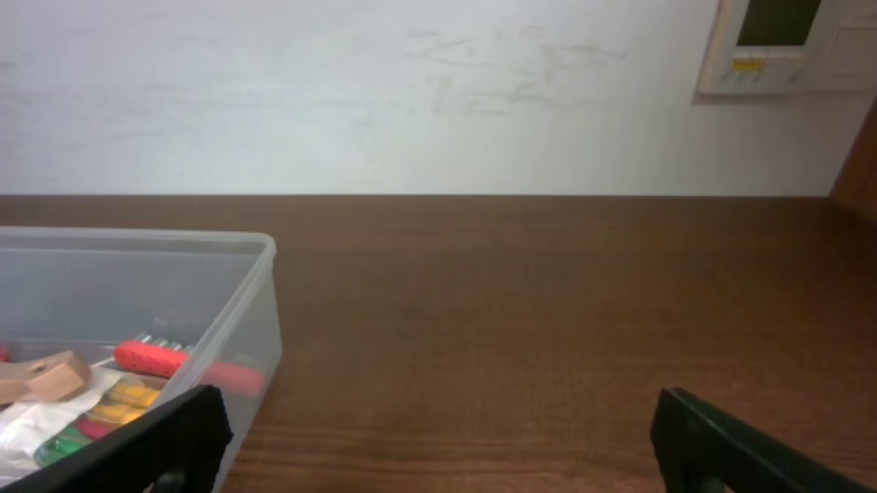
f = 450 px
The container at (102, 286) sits 34.2 cm from the gripper's fingertips.
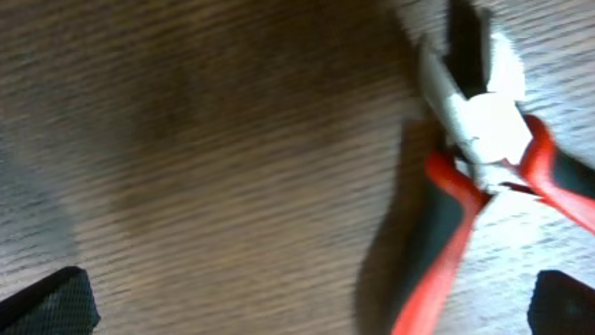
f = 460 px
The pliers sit 4.8 cm from the gripper's fingertips.
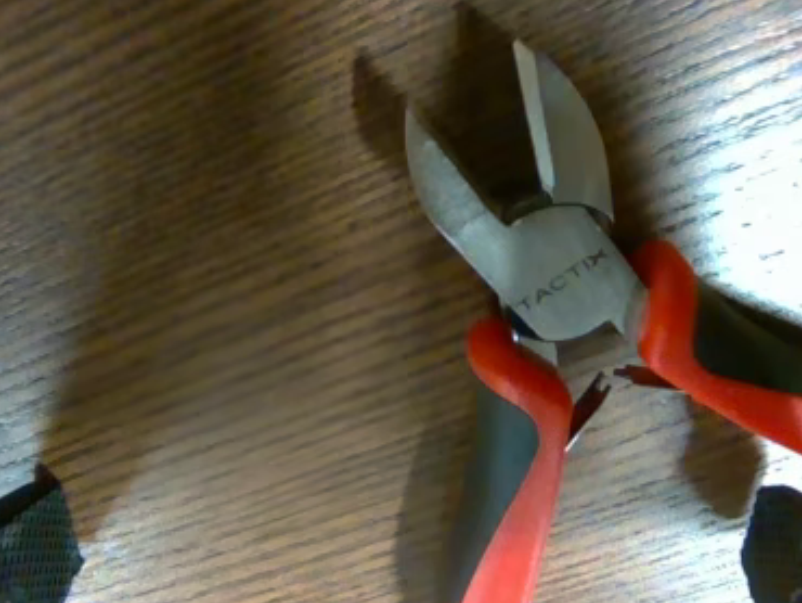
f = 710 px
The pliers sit 5.2 cm from the gripper's fingertips.
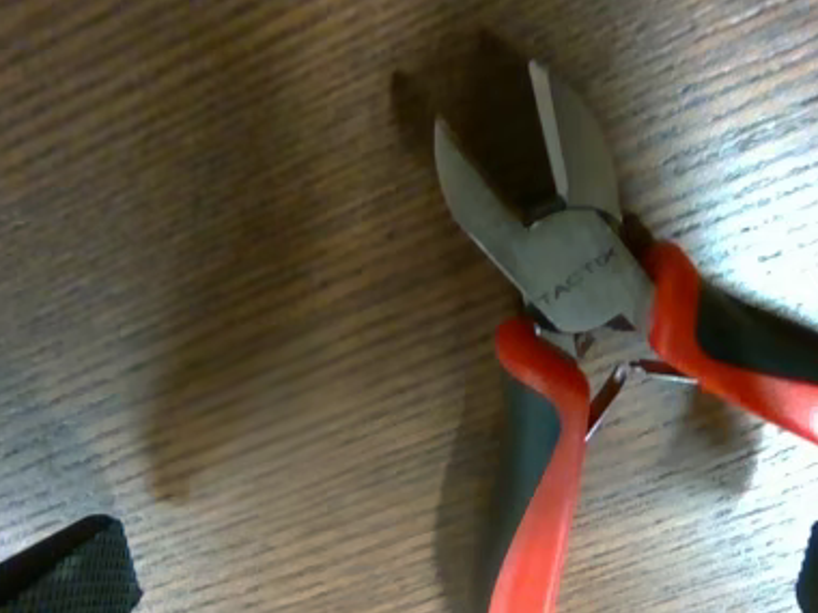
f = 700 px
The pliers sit 4.7 cm from the gripper's fingertips.
